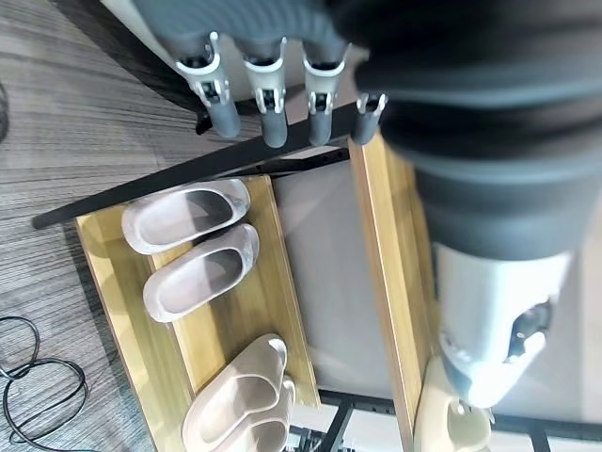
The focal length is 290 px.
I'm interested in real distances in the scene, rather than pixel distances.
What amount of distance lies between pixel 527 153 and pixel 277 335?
662mm

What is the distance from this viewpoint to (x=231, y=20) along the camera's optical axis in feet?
0.229

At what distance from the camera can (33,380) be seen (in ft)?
1.688

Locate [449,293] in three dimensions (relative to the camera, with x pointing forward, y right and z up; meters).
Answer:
(0.098, 0.048, -0.017)

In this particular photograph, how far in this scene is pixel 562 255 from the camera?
0.248ft

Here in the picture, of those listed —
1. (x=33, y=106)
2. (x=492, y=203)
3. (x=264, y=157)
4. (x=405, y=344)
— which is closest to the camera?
(x=492, y=203)

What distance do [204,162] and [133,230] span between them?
0.569ft

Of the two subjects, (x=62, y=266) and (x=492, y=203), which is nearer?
(x=492, y=203)

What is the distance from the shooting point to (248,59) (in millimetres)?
97

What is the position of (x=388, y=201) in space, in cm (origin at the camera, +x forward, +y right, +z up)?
(30.3, 8.4, 4.2)

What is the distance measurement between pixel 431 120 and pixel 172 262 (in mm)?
471

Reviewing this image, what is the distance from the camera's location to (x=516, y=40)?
1.81 inches

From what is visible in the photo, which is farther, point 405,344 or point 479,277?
point 405,344

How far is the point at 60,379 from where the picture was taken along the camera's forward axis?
0.548 m

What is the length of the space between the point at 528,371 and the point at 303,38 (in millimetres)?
660

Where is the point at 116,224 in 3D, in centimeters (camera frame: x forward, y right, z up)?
(56.5, -36.8, 3.5)

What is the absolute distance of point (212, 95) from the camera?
4.21 inches

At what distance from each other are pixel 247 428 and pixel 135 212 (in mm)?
431

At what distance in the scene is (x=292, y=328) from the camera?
0.677 m

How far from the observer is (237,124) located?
0.500 feet

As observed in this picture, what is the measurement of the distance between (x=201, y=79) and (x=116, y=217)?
1.894 feet

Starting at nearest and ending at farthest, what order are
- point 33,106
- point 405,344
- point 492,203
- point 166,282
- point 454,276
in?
1. point 492,203
2. point 454,276
3. point 405,344
4. point 166,282
5. point 33,106

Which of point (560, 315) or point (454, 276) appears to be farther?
point (560, 315)
